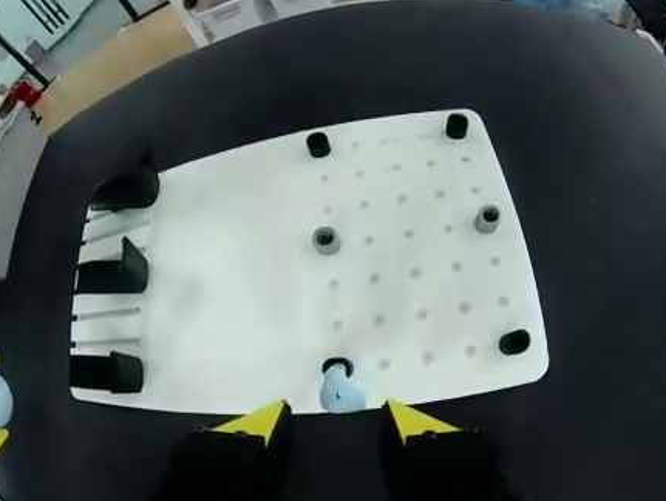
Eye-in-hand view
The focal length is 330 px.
What's the 3D distance the spot at pixel (567, 164) to the spot at pixel (493, 439)? [centimetres] Digits only.
16.6
What's the distance to the spot at pixel (530, 237) from the camera position? [centimetres] Digits only.
15.1
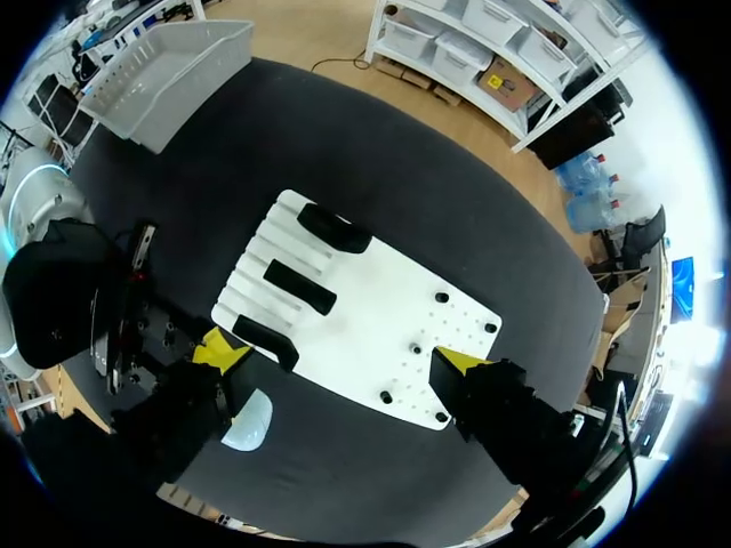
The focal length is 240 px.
What's the 3D distance the spot at pixel (322, 94) to the spot at pixel (343, 202)? [centimetres] Digits only.
16.7
What's the distance to the spot at pixel (322, 94) from the camera position? [centimetres] Digits only.
26.3
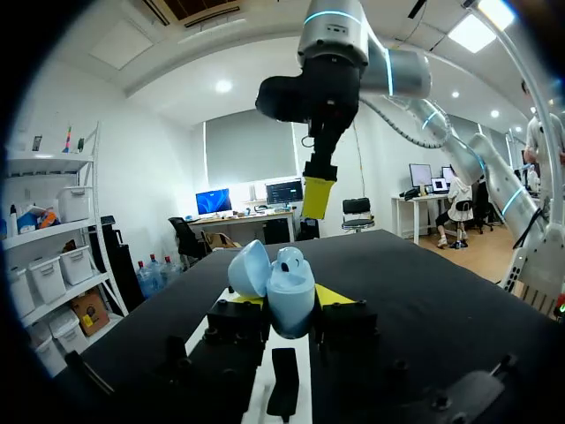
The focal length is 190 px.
What's the 3D distance the spot at pixel (227, 94) to the spot at pixel (410, 279)? [centimetres] Digits only.
279.8
What's the distance to the spot at pixel (351, 177) from the camera position? [centimetres] Digits only.
270.6
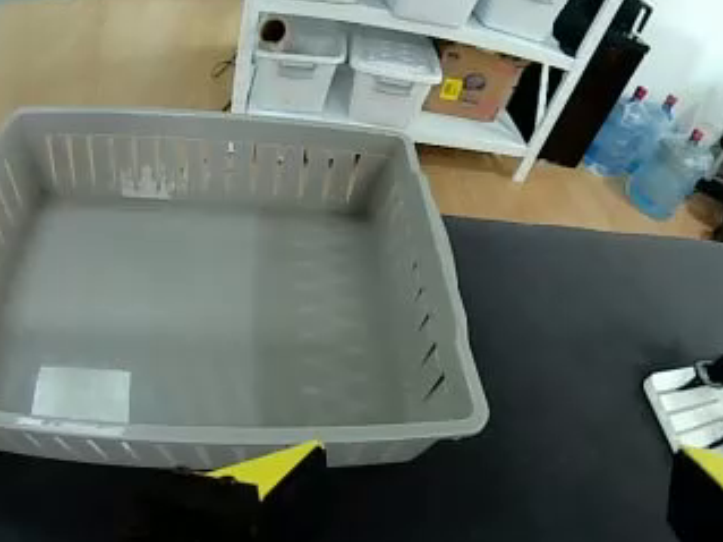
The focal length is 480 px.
What's the 3D distance the spot at pixel (223, 506) to the spot at pixel (216, 212)? [centimetres] Digits only.
32.8
What's the distance to the spot at pixel (112, 479) from the camera position? [centimetres] Digits only.
23.1
